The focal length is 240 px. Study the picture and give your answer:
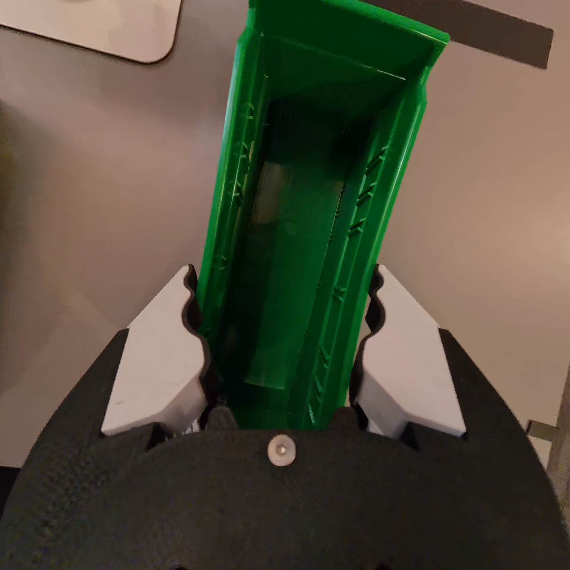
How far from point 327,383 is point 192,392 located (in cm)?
10.7

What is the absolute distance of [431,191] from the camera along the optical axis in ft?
0.931

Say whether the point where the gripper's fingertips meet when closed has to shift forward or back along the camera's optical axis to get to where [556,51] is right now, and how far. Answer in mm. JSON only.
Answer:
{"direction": "forward", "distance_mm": 135}

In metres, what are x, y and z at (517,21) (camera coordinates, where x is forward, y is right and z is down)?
(0.283, 0.275, -0.312)

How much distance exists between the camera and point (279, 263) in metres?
0.210

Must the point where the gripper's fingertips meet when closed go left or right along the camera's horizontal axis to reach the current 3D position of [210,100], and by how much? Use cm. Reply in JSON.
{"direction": "left", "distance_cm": 8.3}

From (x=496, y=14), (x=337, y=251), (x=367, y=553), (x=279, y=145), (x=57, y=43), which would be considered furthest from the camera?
(x=496, y=14)

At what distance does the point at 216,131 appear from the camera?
264 mm

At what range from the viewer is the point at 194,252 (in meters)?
0.266

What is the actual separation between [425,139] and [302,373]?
0.298 meters

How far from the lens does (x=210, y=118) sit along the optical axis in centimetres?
26.3

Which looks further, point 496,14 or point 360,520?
point 496,14

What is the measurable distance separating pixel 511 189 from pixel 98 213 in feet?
1.571

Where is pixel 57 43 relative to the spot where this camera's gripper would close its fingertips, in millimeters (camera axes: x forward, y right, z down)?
(95, -236, -235)

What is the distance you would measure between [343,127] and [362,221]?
4.05 inches

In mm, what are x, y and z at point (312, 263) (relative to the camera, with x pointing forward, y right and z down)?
(212, 24, -19)

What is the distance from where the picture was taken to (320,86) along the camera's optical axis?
16.8cm

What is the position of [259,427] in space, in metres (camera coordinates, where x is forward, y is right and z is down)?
(0.197, -0.021, 0.118)

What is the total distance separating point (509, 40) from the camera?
0.928 feet

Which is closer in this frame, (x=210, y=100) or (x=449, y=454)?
(x=449, y=454)

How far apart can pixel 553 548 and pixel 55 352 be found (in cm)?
36.6

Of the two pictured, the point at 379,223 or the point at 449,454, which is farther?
the point at 379,223

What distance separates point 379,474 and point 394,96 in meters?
0.200

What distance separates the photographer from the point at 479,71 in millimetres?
282

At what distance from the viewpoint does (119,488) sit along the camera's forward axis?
44 mm

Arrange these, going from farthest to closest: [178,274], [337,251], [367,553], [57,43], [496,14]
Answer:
[496,14], [57,43], [337,251], [178,274], [367,553]

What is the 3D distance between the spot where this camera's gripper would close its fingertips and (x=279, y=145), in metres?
0.114
